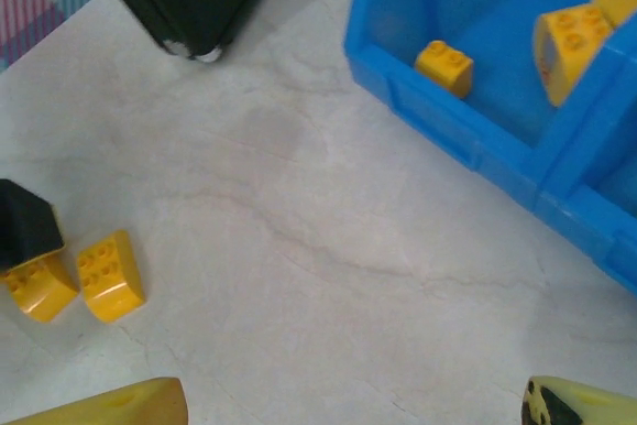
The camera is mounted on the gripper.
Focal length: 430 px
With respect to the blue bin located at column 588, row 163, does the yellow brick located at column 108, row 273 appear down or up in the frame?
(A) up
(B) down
(B) down
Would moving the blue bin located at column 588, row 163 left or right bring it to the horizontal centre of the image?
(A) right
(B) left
(B) left
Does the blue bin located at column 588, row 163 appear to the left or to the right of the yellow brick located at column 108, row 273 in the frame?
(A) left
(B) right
(B) right
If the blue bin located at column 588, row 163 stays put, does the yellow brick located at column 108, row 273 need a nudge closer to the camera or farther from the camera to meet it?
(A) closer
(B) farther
(A) closer
